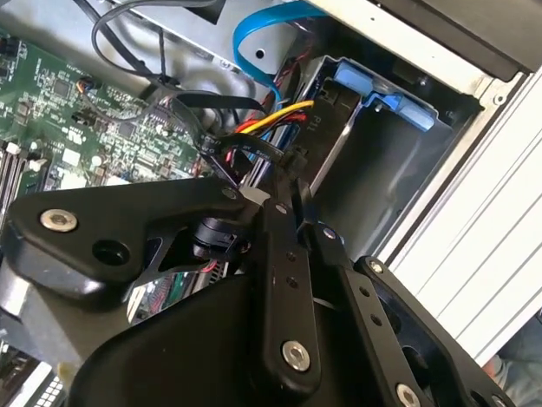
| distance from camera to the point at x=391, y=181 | 200 mm. |
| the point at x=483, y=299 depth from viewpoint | 382 mm. |
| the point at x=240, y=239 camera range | 110 mm. |
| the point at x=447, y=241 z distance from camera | 356 mm. |
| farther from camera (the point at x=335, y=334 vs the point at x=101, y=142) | The point at x=101, y=142. |
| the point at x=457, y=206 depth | 343 mm. |
